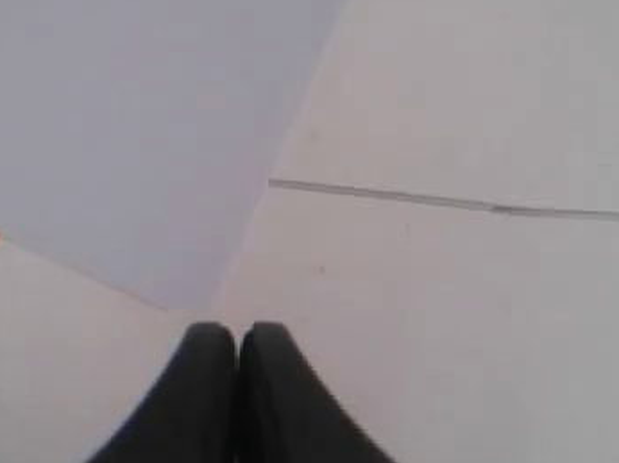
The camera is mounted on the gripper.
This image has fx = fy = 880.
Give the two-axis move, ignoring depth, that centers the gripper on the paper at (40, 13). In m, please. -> Translate 0.072 m to the left and 0.016 m up.
